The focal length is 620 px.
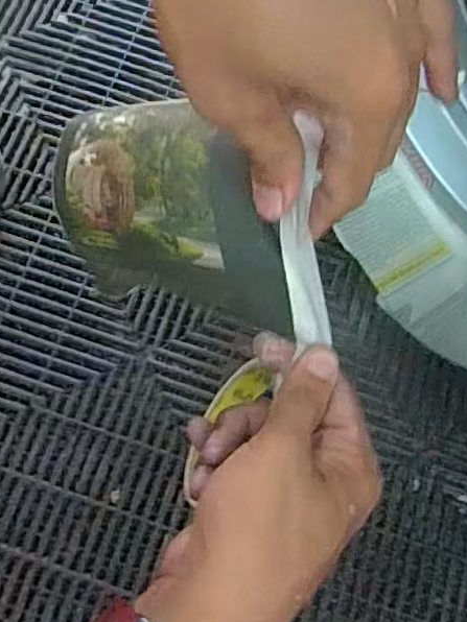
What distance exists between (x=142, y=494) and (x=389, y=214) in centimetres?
33.3

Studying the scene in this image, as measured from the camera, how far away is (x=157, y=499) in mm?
575

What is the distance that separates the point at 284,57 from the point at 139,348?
455 millimetres

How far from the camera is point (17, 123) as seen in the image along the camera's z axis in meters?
0.676

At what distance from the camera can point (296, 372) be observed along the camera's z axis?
30.2cm

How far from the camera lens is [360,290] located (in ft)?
2.115

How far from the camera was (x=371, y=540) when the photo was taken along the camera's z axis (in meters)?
0.580

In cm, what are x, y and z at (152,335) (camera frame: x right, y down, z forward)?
(-8.2, 2.4, 62.2)

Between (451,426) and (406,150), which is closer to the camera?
(406,150)

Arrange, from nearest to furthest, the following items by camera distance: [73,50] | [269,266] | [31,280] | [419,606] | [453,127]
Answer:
1. [269,266]
2. [453,127]
3. [419,606]
4. [31,280]
5. [73,50]

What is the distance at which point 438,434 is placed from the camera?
0.608m

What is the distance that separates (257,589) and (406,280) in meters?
0.308

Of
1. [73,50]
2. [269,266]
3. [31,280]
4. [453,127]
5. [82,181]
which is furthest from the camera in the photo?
[73,50]

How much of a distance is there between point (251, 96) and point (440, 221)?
322 mm

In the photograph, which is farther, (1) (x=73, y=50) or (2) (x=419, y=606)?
(1) (x=73, y=50)

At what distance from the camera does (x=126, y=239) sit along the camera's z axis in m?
0.342

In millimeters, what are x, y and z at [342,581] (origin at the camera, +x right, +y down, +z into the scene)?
(98, 245, 569)

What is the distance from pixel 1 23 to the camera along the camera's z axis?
714 mm

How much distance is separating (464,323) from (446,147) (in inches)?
5.69

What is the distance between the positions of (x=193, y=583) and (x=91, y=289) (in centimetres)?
43.2

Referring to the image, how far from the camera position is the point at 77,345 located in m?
0.613

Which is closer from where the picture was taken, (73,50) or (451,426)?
(451,426)

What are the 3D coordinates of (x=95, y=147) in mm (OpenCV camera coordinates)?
(-74, -88, 332)
